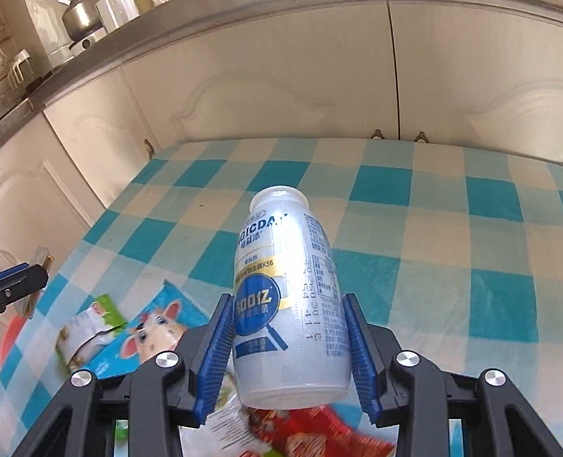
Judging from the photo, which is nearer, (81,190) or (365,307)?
(365,307)

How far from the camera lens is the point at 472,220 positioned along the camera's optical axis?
21.7 centimetres

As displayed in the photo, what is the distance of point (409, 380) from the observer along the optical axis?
0.066m

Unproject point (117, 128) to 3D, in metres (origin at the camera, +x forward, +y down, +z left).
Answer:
(0.507, -0.198, 0.326)

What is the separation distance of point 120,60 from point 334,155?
14.60 inches

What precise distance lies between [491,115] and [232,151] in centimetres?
32.1

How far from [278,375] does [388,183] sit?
23.4 centimetres

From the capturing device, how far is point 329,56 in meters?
0.280

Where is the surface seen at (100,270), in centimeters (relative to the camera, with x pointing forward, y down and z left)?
(28.7, 4.6, 20.1)

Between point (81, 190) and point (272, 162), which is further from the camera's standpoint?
point (81, 190)

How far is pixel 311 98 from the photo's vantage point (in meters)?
0.331

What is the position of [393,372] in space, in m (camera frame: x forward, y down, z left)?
(0.071, 0.039, -0.030)

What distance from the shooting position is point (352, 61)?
27.5 cm

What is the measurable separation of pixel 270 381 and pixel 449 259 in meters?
0.176

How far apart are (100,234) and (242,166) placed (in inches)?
8.00

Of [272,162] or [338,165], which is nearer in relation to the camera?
[338,165]

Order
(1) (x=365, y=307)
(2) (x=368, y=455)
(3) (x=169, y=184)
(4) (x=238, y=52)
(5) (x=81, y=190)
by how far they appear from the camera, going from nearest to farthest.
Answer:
(2) (x=368, y=455)
(1) (x=365, y=307)
(4) (x=238, y=52)
(3) (x=169, y=184)
(5) (x=81, y=190)

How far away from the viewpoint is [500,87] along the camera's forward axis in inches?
8.64

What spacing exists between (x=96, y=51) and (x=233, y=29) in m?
0.247

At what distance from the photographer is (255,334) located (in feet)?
0.301

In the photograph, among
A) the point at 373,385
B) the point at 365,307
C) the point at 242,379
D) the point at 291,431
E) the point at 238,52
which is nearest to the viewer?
the point at 373,385

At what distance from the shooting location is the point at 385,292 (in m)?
0.197

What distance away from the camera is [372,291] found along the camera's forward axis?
0.200m
